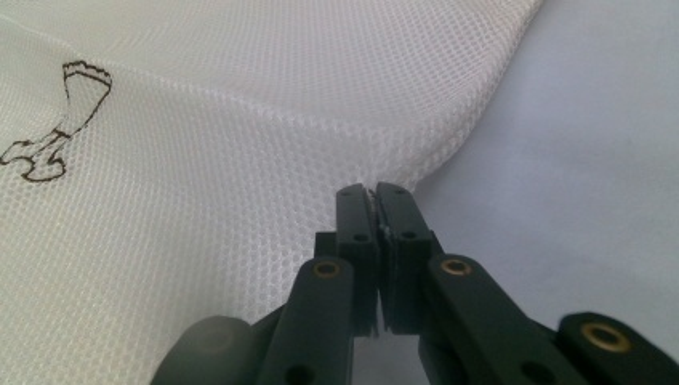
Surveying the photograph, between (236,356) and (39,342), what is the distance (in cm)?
12.5

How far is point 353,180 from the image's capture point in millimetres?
133

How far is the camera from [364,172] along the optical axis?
0.133 m

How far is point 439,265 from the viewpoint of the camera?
0.228 feet

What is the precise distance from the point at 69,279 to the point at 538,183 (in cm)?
20.3

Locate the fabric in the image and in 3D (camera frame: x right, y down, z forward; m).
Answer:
(241, 161), at (-0.047, -0.015, 0.168)

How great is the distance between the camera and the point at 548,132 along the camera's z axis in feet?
0.483

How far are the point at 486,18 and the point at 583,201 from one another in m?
0.104

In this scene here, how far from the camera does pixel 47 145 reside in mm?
203

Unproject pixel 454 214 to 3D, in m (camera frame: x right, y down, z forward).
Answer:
(0.045, 0.009, 0.136)

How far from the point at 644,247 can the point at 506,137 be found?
0.062m

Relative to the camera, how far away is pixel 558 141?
0.472ft

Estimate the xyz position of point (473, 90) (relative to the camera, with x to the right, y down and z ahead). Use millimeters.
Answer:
(59, -44, 152)

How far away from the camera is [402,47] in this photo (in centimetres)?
18.7

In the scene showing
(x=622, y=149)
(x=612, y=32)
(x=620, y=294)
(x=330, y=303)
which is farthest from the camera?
(x=612, y=32)

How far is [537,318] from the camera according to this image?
112 mm

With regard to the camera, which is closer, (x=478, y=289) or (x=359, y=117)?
(x=478, y=289)

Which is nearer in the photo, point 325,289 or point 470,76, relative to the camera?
point 325,289
